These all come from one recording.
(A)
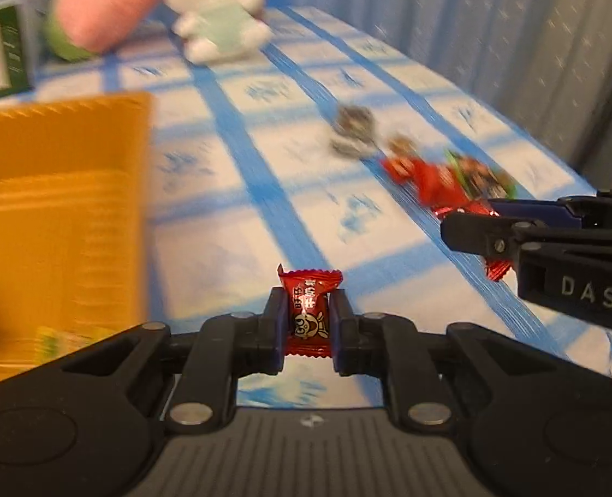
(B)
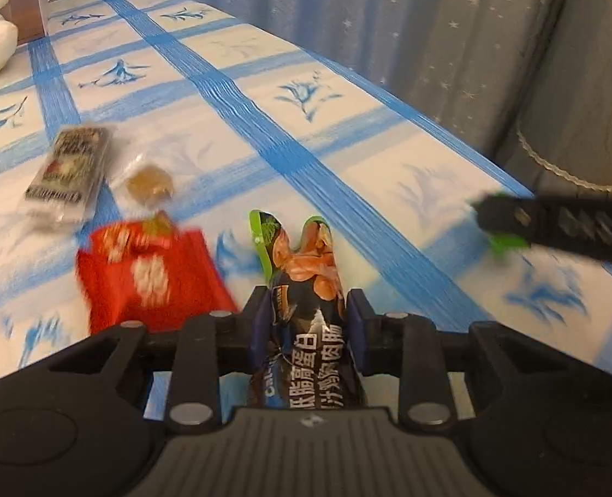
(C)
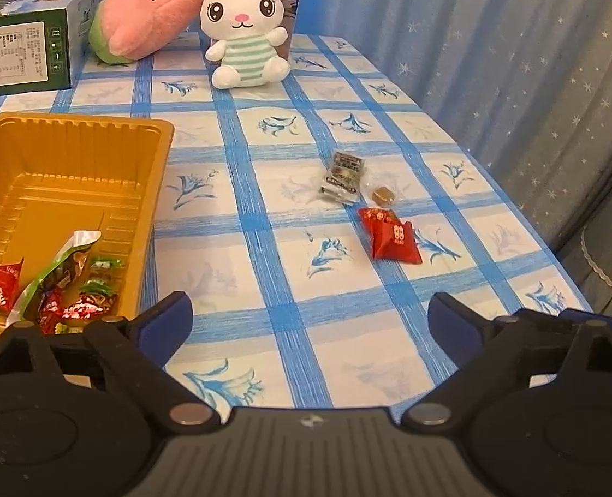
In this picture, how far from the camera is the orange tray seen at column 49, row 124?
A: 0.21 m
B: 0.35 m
B
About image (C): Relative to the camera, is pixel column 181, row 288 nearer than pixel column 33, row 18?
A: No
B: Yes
B
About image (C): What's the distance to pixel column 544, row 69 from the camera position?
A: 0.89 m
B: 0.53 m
A
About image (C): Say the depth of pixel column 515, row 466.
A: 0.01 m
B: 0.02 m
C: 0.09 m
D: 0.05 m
D
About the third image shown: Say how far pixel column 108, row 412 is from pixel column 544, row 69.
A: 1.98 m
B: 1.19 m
B
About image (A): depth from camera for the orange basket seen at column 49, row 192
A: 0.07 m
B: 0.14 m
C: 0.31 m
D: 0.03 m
C
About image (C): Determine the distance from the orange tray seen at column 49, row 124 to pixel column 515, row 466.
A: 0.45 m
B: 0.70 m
A
